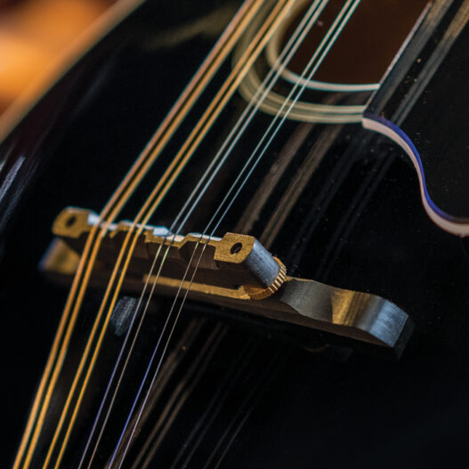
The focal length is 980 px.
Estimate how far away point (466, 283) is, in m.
0.254
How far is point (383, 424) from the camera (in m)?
0.247
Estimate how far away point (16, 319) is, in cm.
29.1
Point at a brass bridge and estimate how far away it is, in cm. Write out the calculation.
Pixel: (225, 277)
Edges: (54, 231), (407, 322)
Size in pixels = sqrt((407 - 54)^2 + (322 - 231)^2) = 365 px
Real size ≈ 9.5 cm
Depth = focal length * real size / size in pixels = 980 * 9.5 / 365 = 25.5 cm
